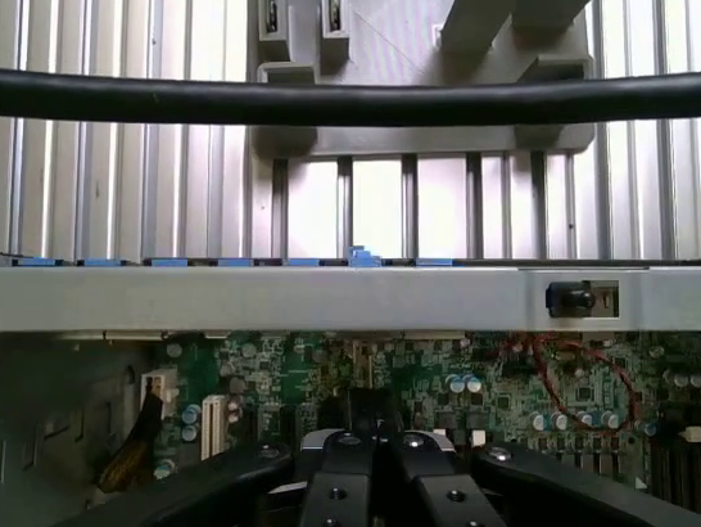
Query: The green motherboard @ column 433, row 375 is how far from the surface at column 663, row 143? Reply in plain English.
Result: Straight-line distance, the surface at column 663, row 143 to the green motherboard @ column 433, row 375: 208 millimetres.
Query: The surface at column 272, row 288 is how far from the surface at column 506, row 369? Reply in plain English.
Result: Straight-line distance, the surface at column 506, row 369 to the surface at column 272, row 288: 195 millimetres.
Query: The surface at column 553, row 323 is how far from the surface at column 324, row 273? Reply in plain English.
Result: Straight-line distance, the surface at column 324, row 273 to the surface at column 553, row 323: 62 millimetres.
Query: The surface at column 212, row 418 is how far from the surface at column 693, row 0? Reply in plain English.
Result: Straight-line distance, the surface at column 693, row 0 to the surface at column 212, row 418: 392 millimetres.
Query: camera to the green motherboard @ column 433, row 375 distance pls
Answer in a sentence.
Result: The distance from the camera to the green motherboard @ column 433, row 375 is 283 millimetres.
